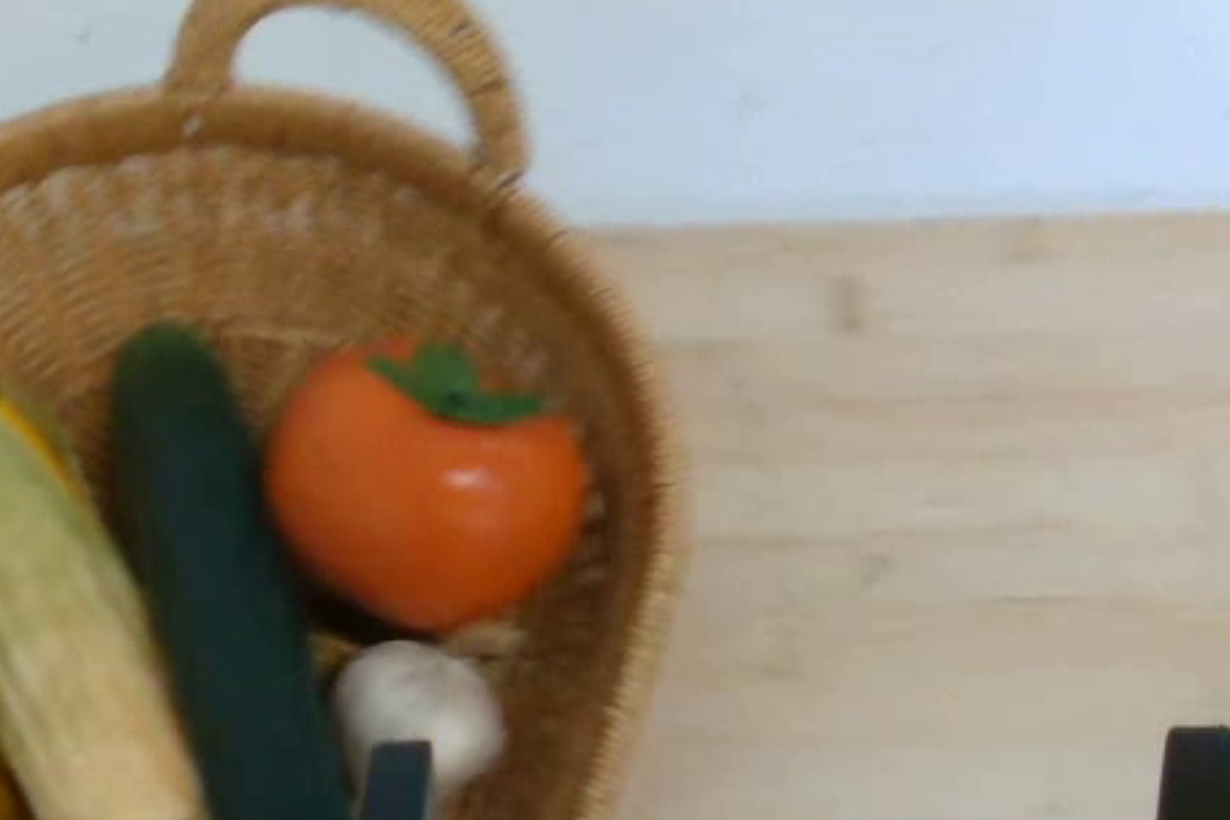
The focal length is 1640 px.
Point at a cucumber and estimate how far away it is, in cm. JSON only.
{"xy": [229, 628], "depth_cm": 43.0}
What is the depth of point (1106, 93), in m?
0.60
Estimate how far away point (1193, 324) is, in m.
0.55
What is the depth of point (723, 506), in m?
0.53
